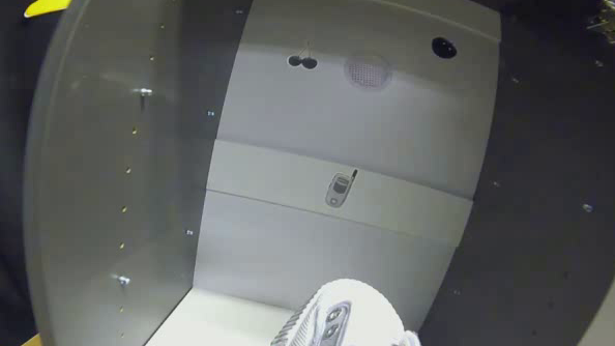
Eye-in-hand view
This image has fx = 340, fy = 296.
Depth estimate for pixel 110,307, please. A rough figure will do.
8 inches.
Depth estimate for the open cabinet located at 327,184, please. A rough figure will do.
17 inches.
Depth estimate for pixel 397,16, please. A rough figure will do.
17 inches.
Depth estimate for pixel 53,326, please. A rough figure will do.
5 inches.
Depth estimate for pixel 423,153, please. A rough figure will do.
17 inches.
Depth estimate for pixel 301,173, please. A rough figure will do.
17 inches.
